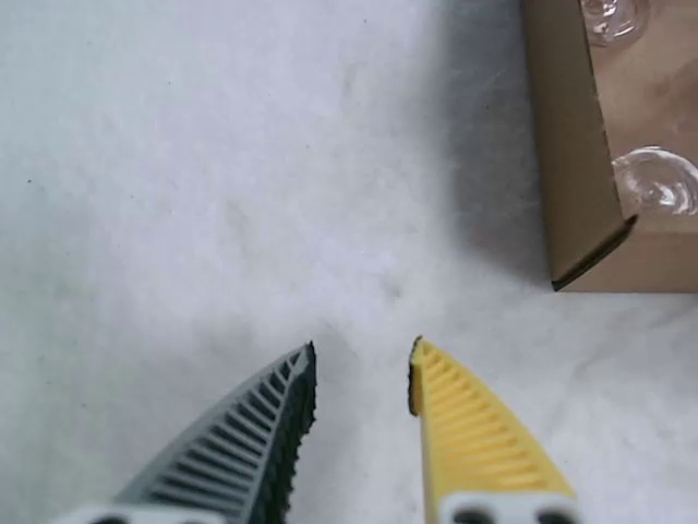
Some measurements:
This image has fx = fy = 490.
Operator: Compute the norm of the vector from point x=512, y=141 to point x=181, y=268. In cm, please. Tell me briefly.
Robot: Straight line: 11.6 centimetres.
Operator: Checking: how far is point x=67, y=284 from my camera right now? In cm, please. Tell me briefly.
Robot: Somewhere near 15.5 centimetres.
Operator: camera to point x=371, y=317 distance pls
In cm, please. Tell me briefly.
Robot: About 15.5 centimetres.
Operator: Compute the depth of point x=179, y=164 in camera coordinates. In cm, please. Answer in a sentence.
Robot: Point x=179, y=164 sits about 16.4 centimetres away.
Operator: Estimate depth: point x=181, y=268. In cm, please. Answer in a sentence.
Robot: It's about 15.9 centimetres away.
